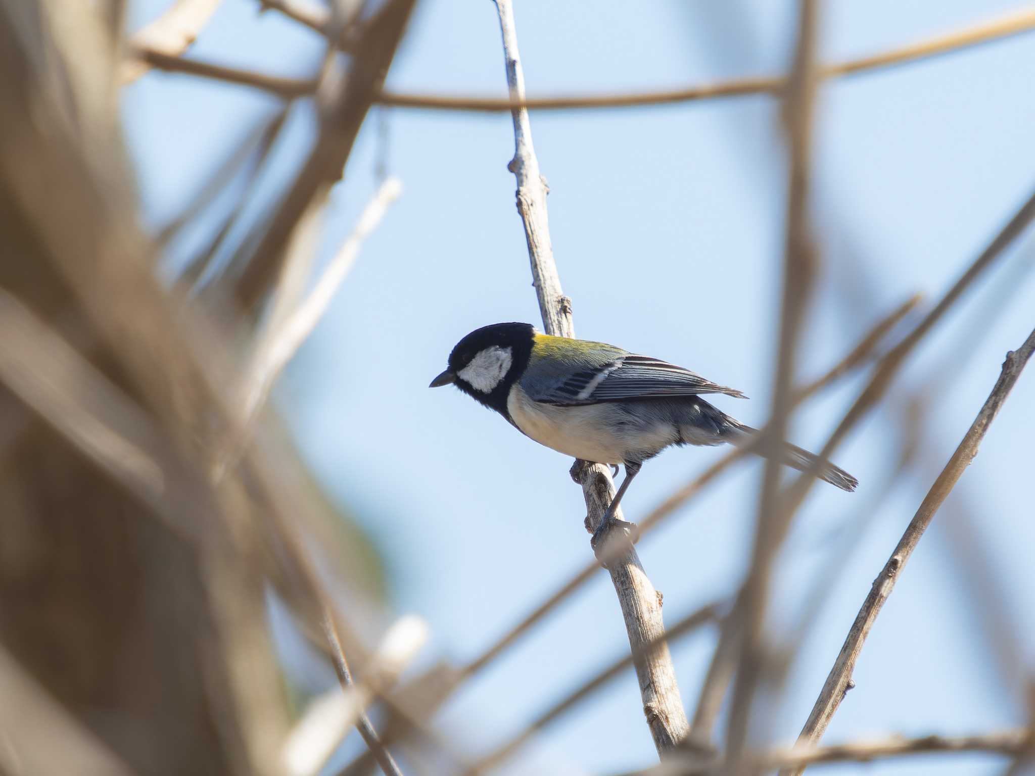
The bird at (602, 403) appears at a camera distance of 44.6cm.
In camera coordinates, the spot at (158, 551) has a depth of 19.2cm.
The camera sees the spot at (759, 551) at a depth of 18.4cm.
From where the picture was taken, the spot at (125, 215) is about 18.4cm away.
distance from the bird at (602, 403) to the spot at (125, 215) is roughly 27.4cm
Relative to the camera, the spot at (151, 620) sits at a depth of 19.2cm.
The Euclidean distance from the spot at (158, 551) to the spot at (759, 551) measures 8.1cm.
